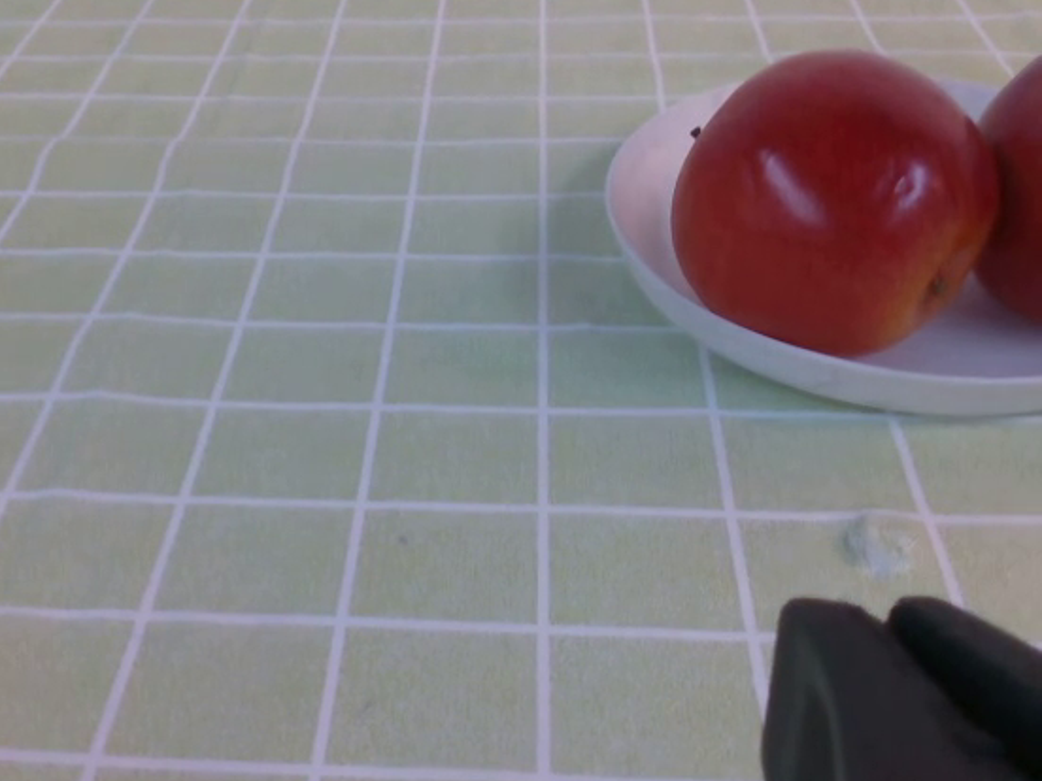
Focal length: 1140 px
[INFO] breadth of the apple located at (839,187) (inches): 3
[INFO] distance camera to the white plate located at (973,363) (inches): 13
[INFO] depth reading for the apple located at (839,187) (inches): 11
